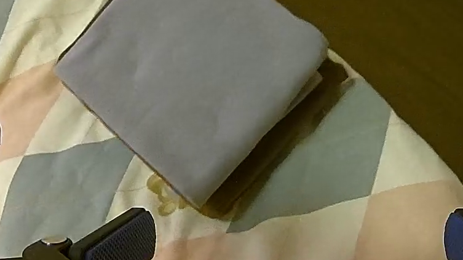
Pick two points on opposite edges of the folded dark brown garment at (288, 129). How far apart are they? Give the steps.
Physical size ~ 18.8 cm
Edges: (215, 217), (342, 67)
Size in pixels = sqrt((342 - 215)**2 + (217 - 67)**2) = 197 px
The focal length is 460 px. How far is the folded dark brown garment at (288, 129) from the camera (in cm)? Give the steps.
Depth = focal length * physical size / size in pixels = 460 * 18.8 / 197 = 43.9 cm
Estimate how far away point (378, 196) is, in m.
0.389
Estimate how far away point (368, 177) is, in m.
0.399
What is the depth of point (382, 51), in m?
1.182
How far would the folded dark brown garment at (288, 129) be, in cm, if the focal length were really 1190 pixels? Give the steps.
Depth = focal length * physical size / size in pixels = 1190 * 18.8 / 197 = 113.6 cm
